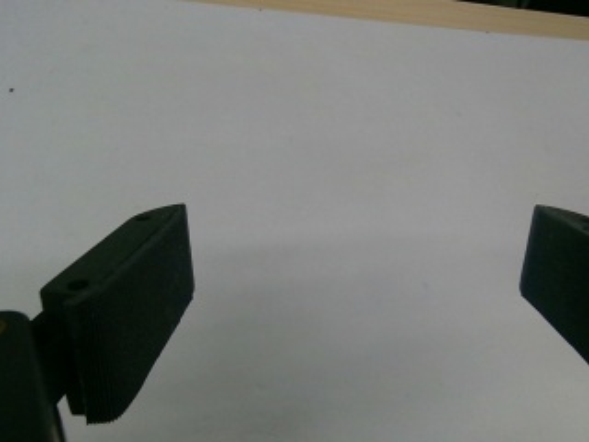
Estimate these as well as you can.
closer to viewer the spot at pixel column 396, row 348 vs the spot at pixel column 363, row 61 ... spot at pixel column 396, row 348
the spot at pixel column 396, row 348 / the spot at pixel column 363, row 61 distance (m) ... 0.202
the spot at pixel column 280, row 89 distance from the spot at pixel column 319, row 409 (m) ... 0.180
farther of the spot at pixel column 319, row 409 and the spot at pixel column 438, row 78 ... spot at pixel column 438, row 78
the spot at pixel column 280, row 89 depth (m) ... 0.244
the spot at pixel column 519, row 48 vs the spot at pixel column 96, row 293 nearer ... spot at pixel column 96, row 293
